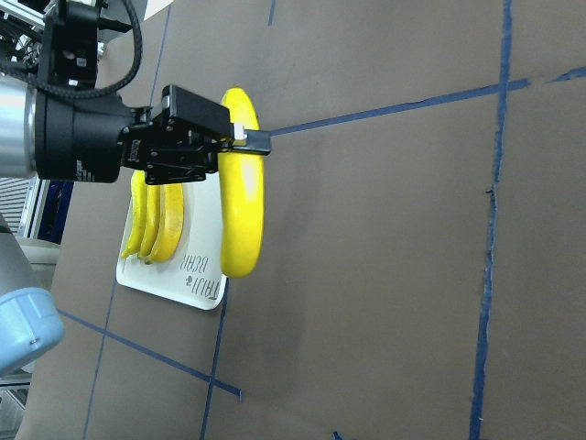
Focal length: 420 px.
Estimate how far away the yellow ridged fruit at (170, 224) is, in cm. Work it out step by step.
Actual size ≈ 4.2 cm
Edges: (159, 222), (183, 227)
Size in the image = sqrt((183 - 159)^2 + (227 - 222)^2) = 25 px
Distance from the camera = focal length * actual size / size in the image = 420 * 4.2 / 25 = 70.6 cm
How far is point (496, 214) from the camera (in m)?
0.43
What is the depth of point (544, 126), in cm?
41.8
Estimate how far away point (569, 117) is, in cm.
40.5
